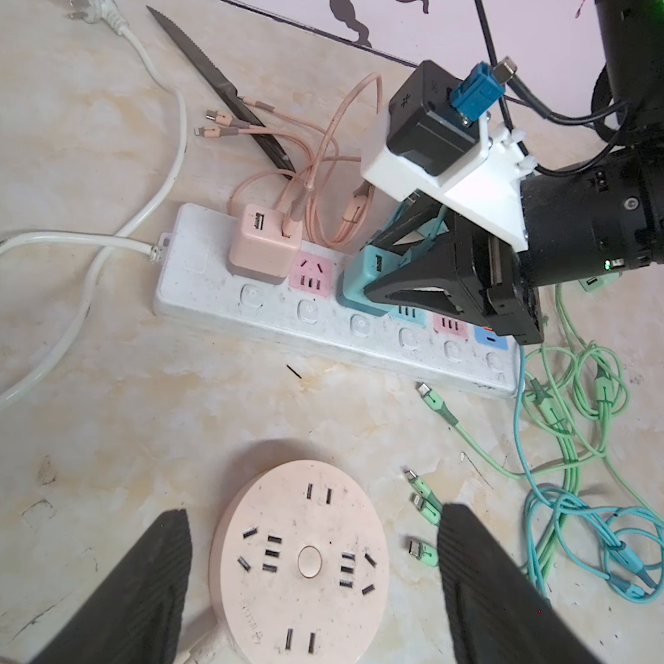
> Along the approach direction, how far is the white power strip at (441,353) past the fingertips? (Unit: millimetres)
218
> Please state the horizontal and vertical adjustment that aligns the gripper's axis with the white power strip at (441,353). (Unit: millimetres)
right by 105, down by 103
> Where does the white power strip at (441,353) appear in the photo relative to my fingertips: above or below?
above
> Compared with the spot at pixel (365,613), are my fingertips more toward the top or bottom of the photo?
top
